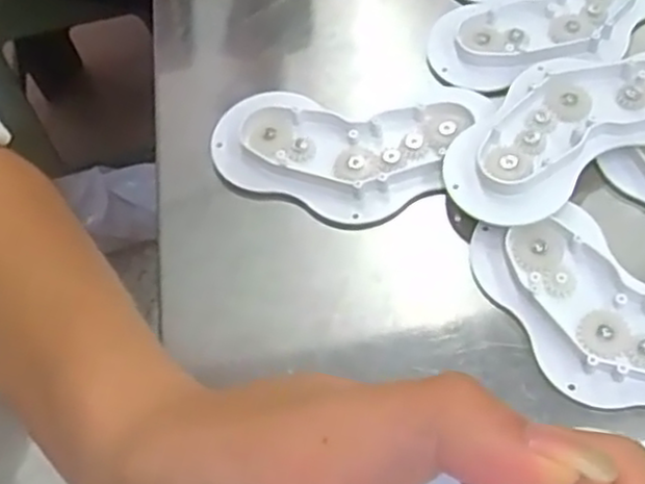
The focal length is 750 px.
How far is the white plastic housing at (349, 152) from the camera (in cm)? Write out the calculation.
Endpoints: (216, 124), (476, 119)
Real size ≈ 13.4 cm
Size in pixels = √((476 − 216)² + (124 − 119)²) = 260 px
Distance = focal length × real size / size in pixels = 750 × 13.4 / 260 = 38.7 cm
